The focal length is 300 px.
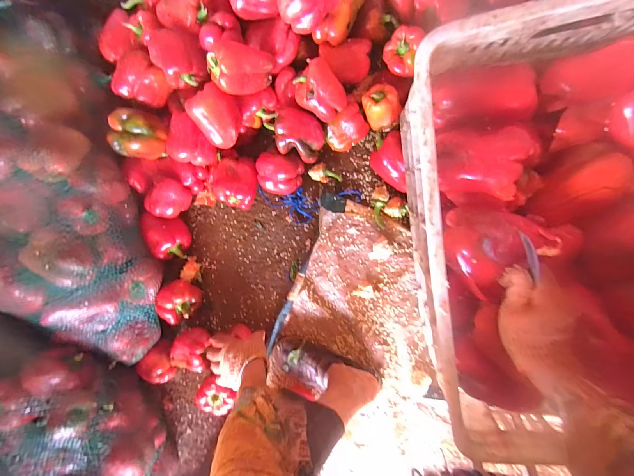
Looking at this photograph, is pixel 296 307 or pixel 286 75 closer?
pixel 286 75

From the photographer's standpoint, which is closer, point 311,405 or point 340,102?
point 311,405

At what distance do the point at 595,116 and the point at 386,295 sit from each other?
444mm

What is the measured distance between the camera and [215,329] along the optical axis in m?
0.724

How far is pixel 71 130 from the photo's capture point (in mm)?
594

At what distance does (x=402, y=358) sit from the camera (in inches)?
25.97

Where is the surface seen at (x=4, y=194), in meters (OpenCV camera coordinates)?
(-0.555, -0.078, 0.537)

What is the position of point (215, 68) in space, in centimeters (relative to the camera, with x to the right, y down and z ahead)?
(-18.0, -29.8, 53.4)

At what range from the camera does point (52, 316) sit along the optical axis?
0.557 m

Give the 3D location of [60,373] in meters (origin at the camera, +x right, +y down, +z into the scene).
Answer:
(-0.487, 0.258, 0.574)

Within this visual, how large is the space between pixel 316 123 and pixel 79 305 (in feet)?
1.872

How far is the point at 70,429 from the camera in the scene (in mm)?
547

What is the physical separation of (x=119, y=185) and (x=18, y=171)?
0.153 meters

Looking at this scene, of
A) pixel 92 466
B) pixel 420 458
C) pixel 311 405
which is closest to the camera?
pixel 311 405

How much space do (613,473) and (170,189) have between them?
770 millimetres

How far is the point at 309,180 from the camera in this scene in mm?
690

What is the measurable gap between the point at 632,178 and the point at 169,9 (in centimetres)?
79.7

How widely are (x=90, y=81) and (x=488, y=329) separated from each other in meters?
0.868

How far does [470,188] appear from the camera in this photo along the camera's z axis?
0.367 metres

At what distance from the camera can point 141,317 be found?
25.45 inches

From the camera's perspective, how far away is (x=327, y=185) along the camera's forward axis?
2.261 ft

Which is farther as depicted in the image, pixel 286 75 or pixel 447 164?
pixel 286 75

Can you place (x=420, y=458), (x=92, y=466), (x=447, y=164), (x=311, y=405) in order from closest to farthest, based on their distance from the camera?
(x=447, y=164), (x=311, y=405), (x=92, y=466), (x=420, y=458)
